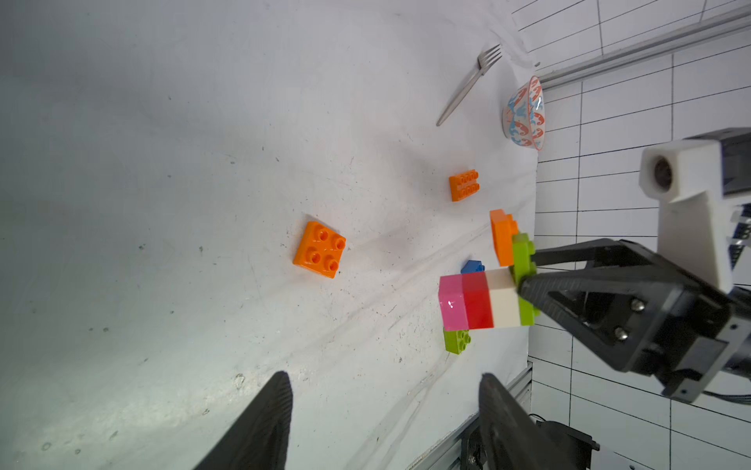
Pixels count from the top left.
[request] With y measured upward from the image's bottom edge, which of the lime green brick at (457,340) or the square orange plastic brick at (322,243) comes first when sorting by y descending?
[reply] The square orange plastic brick.
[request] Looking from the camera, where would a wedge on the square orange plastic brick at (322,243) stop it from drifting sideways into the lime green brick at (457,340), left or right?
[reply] Right.
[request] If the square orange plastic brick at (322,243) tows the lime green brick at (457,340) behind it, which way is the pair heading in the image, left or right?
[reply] Left.
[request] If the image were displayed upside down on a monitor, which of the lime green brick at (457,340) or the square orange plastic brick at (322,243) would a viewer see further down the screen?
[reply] The square orange plastic brick.
